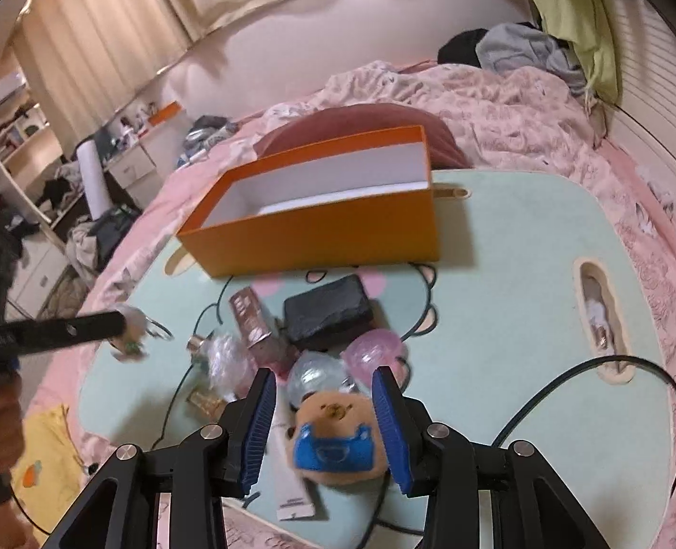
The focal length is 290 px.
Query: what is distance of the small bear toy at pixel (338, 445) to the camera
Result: 12.1 centimetres
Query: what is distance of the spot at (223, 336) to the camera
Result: 19.4 centimetres
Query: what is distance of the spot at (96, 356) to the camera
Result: 28.7 centimetres
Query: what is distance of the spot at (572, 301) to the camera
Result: 15.9 centimetres
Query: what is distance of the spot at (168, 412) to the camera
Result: 19.6 centimetres
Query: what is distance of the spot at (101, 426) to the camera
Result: 20.3 centimetres
